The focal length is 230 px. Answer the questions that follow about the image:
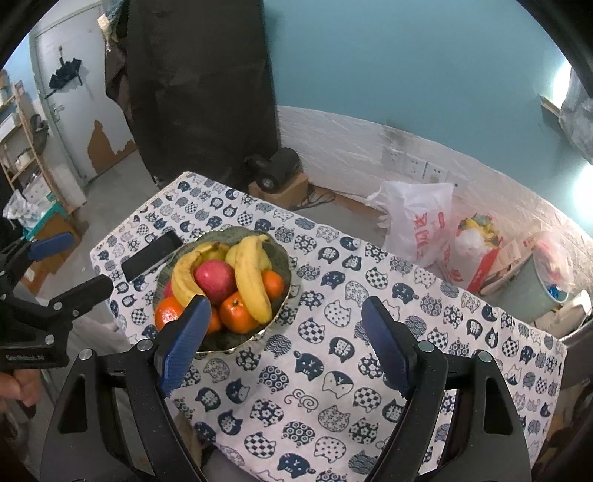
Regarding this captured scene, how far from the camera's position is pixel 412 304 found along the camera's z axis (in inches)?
12.64

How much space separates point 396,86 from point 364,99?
135mm

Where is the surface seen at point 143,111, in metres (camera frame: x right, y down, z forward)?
(-0.507, -0.460, 0.600)

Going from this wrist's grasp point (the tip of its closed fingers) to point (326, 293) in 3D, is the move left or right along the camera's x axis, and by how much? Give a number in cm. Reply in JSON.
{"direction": "right", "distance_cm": 6.0}

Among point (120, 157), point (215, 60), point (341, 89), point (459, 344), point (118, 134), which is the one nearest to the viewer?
point (459, 344)

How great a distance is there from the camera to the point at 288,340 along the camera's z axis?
0.298 meters

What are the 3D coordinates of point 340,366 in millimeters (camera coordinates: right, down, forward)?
(74, 174, 275)

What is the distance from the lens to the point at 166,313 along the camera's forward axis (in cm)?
26.2

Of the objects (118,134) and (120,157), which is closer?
(118,134)

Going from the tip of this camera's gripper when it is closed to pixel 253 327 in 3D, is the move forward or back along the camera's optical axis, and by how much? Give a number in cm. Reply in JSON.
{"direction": "forward", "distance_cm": 18.0}

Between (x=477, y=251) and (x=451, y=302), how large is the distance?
1.128ft

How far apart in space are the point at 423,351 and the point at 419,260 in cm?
78.0

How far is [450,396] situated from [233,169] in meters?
0.982

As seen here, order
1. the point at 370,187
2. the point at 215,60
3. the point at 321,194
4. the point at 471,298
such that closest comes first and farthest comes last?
the point at 471,298
the point at 215,60
the point at 370,187
the point at 321,194

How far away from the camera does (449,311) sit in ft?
0.957

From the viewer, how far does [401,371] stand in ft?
0.214

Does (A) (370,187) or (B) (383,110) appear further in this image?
(A) (370,187)

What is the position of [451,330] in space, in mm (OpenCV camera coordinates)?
(266, 145, 278)

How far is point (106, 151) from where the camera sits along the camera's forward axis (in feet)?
5.749

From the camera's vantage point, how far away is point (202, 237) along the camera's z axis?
42.6 cm

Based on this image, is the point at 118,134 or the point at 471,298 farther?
the point at 118,134

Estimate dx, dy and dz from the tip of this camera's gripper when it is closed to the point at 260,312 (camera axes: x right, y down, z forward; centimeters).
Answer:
(-3.5, 5.6, 15.6)

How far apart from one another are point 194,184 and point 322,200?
2.093ft

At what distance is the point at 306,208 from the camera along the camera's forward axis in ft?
3.453

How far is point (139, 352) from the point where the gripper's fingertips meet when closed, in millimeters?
85

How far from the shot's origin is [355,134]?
779 mm

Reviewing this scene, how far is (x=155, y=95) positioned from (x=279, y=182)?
0.603m
